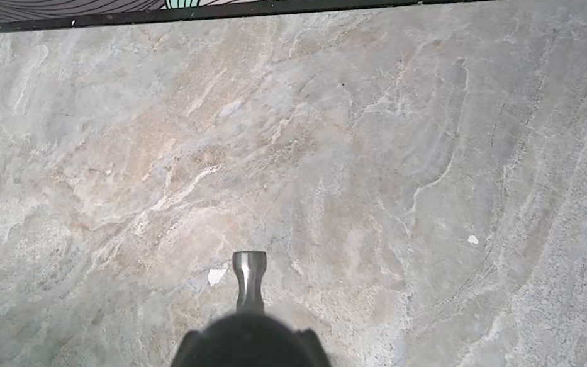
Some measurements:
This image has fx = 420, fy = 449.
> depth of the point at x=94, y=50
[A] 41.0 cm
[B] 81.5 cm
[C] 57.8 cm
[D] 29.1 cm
[C]
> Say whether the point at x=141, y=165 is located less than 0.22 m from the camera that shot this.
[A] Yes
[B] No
[B]
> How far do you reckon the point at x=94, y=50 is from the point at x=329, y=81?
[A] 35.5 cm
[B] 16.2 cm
[A]
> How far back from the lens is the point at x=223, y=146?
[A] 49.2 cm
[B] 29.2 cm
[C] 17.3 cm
[A]
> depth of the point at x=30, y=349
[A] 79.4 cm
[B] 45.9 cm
[B]
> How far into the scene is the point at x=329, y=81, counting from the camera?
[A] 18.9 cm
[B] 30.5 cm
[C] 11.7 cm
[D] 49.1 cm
[D]
